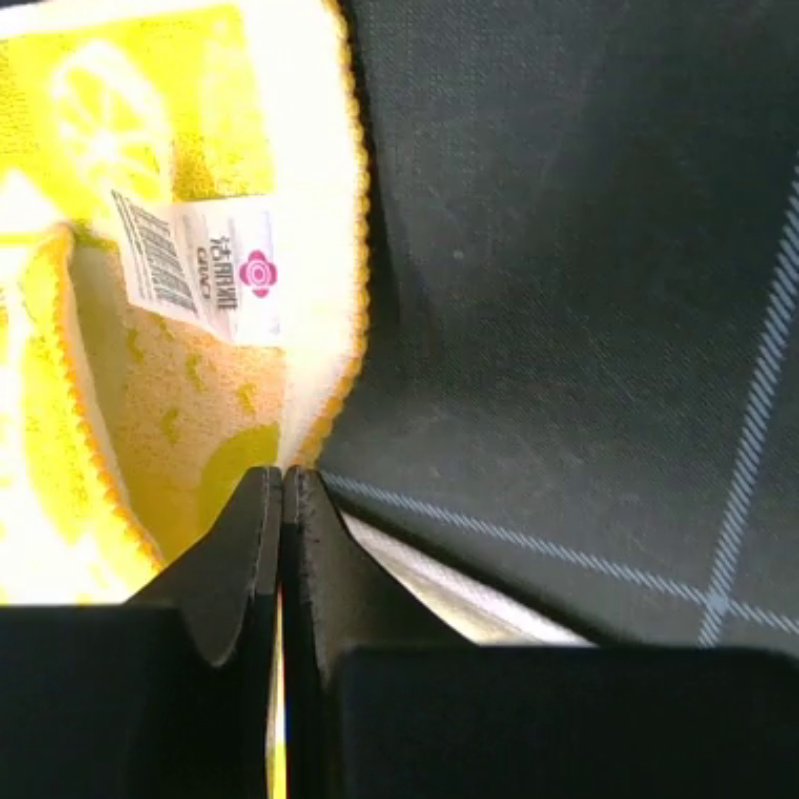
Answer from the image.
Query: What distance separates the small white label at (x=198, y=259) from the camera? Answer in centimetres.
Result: It's roughly 17.4 centimetres from the lens.
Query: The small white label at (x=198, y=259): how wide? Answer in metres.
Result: 0.026 metres or so.
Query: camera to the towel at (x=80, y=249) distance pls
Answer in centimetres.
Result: The camera is 19.4 centimetres from the towel at (x=80, y=249).
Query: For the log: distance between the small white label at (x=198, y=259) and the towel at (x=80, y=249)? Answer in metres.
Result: Looks like 0.037 metres.
